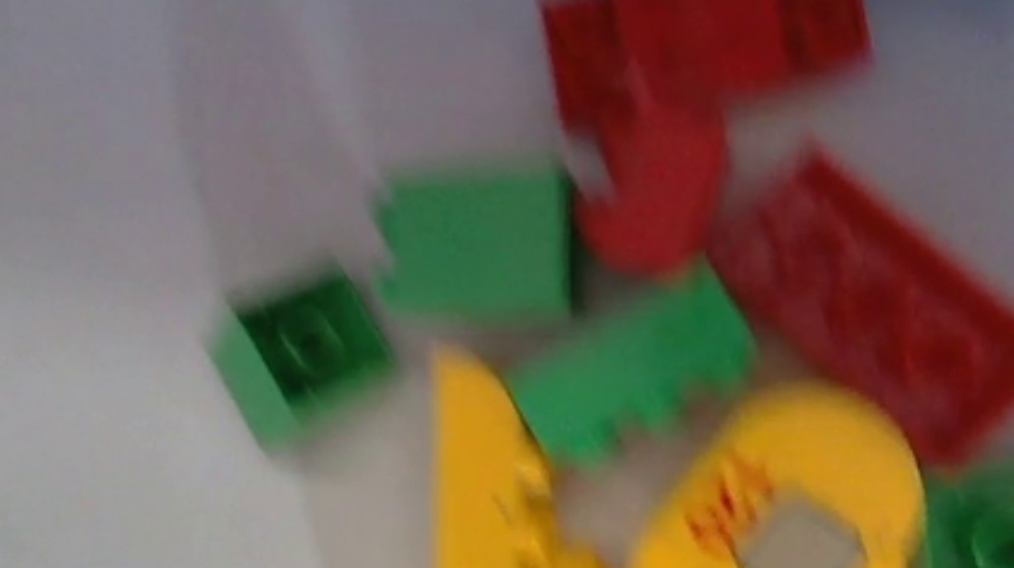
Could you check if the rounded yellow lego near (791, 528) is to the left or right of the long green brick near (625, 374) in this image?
right

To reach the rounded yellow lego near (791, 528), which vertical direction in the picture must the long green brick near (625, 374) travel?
down

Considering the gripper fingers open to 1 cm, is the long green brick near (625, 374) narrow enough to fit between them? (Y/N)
N

